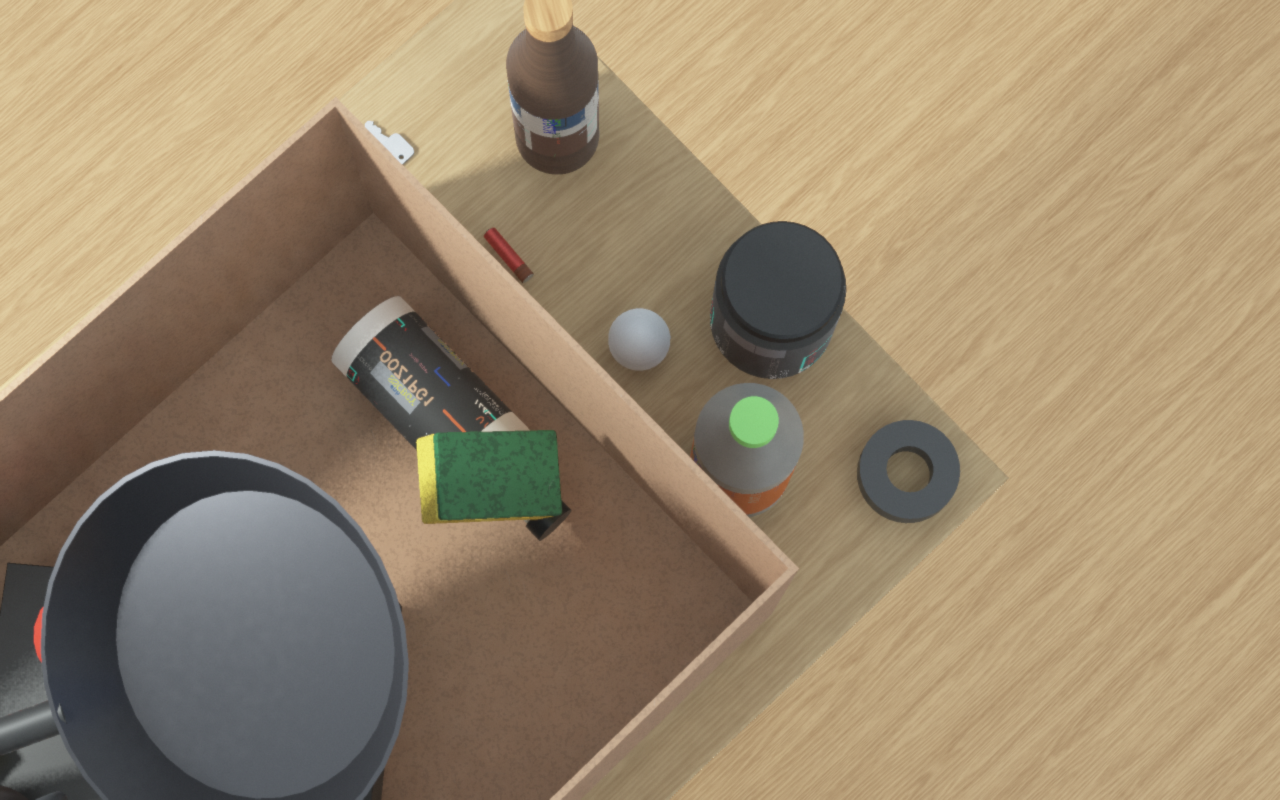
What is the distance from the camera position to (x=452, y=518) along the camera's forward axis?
138.3 centimetres

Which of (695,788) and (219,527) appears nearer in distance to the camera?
(219,527)

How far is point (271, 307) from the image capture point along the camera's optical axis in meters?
1.527

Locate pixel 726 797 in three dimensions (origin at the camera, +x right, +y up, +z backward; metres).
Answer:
(0.093, -0.427, -2.353)

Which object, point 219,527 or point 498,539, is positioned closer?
point 219,527

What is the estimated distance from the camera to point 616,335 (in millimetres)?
1492

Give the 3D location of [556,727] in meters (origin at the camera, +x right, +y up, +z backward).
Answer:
(-0.056, -0.219, -1.468)

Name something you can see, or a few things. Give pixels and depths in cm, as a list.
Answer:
- bottle (553, 89): 140.4 cm

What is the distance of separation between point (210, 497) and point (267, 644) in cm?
9.5

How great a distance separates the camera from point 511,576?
4.885 feet

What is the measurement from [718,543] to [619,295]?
0.706 ft

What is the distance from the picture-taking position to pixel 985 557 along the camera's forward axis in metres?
2.412

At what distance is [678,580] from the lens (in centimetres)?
149.0

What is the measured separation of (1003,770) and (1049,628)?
0.535 ft

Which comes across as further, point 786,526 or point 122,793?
point 786,526

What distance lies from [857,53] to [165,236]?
819 mm

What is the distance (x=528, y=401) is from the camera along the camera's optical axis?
1.515 meters

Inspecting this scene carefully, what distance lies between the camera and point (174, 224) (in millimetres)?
2482
